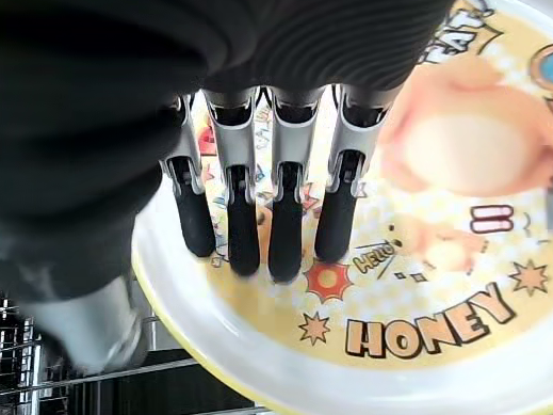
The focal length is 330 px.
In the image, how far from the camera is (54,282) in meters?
0.06

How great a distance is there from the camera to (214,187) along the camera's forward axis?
14.3cm

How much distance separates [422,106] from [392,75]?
0.315ft

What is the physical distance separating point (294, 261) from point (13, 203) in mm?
101

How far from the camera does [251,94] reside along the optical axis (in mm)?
101

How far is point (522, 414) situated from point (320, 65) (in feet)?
0.38

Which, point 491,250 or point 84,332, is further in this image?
point 491,250

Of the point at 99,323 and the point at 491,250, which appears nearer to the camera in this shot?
the point at 99,323

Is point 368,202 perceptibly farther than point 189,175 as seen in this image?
Yes

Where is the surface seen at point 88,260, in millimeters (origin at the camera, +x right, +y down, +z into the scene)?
(-36, 10, 63)

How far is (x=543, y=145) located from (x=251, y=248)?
0.13 metres

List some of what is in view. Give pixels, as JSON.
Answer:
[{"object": "round plate", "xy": [466, 276]}]

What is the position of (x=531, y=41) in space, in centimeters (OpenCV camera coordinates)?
(11.3, -7.3, 15.9)

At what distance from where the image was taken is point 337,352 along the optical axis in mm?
127

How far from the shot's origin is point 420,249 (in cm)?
14.3

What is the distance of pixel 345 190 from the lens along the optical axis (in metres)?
0.13

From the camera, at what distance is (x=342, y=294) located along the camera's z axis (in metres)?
0.14

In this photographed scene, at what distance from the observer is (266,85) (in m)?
0.08
